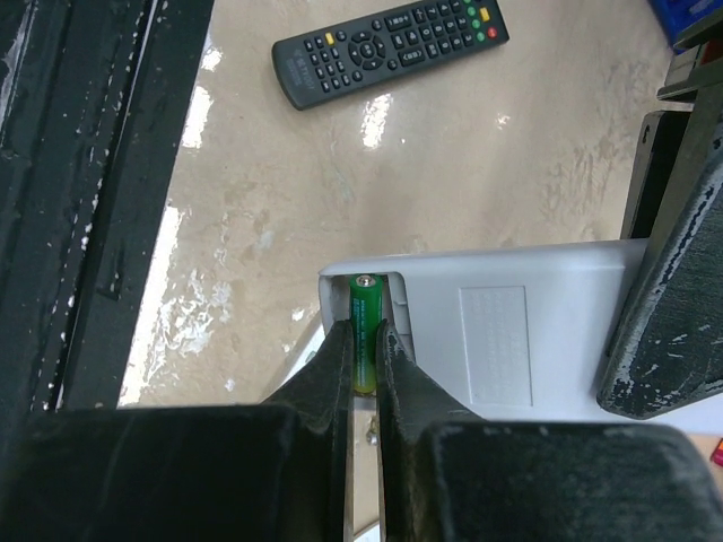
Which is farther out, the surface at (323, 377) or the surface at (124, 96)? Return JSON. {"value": "surface at (124, 96)"}
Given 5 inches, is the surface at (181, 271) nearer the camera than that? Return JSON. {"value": false}
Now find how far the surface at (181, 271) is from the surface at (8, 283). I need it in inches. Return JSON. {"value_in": 4.1}
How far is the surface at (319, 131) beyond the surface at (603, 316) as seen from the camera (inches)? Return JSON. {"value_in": 8.3}
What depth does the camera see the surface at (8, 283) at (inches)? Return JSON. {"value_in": 11.0}
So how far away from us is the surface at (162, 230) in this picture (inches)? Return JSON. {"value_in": 12.0}
